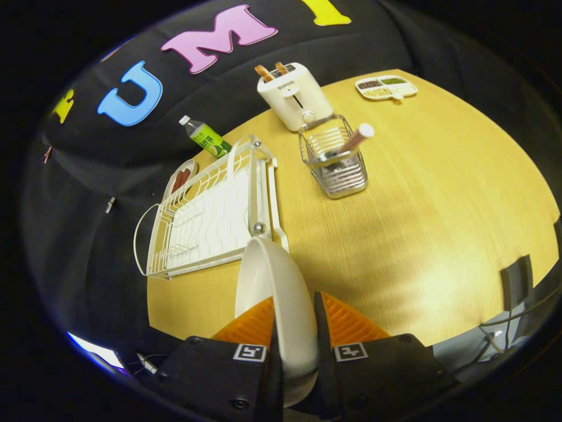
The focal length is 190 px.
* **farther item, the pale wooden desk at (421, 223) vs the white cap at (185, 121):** The white cap
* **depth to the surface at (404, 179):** 25.1 cm
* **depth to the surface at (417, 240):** 20.3 cm
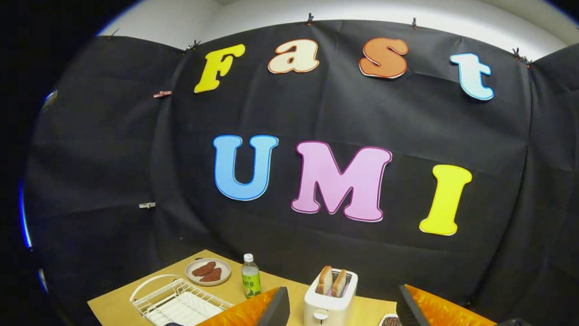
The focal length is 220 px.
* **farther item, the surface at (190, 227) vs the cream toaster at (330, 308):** The surface at (190, 227)
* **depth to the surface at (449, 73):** 67.0 cm
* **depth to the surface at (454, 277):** 61.3 cm
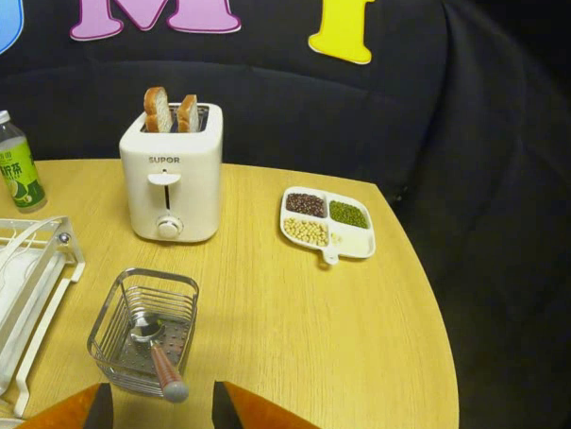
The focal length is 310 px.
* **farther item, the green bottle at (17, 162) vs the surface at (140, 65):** The surface at (140, 65)
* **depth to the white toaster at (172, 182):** 33.0 cm
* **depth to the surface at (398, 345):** 34.8 cm
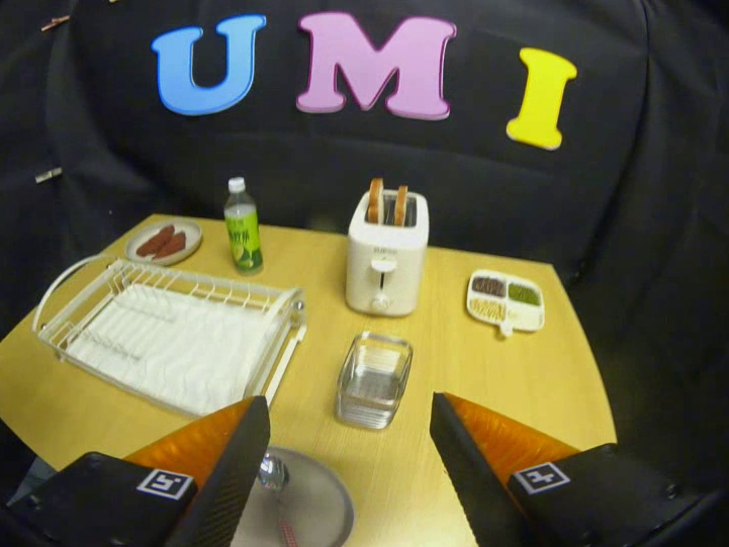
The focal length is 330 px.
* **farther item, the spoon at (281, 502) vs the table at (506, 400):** The table
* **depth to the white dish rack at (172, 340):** 46.5 cm
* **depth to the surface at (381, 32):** 53.9 cm
